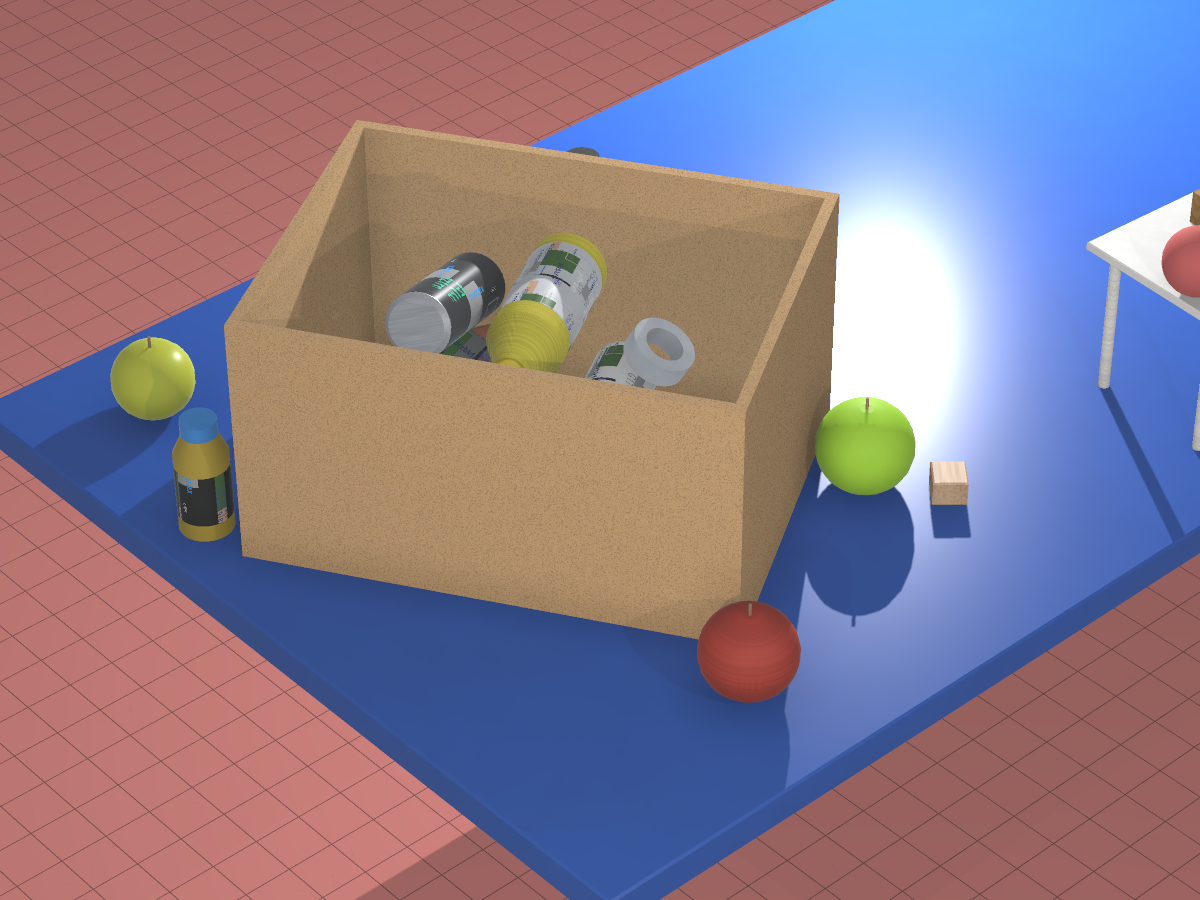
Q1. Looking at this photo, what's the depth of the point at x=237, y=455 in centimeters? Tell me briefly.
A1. Its depth is about 272 centimeters.

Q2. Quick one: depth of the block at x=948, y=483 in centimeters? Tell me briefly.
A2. Estimated at 281 centimeters.

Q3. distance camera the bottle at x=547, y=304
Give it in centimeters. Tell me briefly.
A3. It's roughly 273 centimeters from the lens.

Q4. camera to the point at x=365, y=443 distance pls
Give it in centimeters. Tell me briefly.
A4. 267 centimeters, roughly.

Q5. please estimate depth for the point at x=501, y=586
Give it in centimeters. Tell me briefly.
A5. Roughly 272 centimeters from the viewpoint.

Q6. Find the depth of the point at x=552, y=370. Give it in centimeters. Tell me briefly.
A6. Depth: 273 centimeters.

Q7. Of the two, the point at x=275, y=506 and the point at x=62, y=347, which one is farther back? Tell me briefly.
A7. It would be the point at x=62, y=347.

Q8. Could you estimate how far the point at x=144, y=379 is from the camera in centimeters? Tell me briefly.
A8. Somewhere near 288 centimeters.

